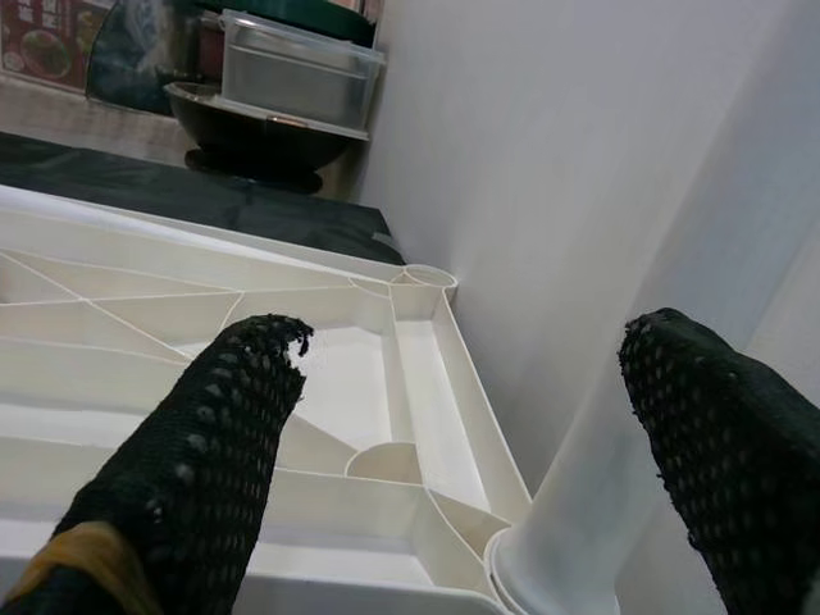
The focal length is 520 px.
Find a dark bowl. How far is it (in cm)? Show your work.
Pixel: (228, 128)
Edge pixels: (171, 104), (329, 162)
Apparent size = sqrt((329 - 171)^2 + (162 - 104)^2) = 168 px
Actual size: about 28.5 cm
Depth = focal length * actual size / apparent size = 520 * 28.5 / 168 = 88.2 cm
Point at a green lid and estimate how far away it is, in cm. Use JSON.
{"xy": [326, 18], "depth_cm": 85.2}
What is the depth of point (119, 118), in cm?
109.6
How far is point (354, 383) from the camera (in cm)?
33.8
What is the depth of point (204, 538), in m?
0.06
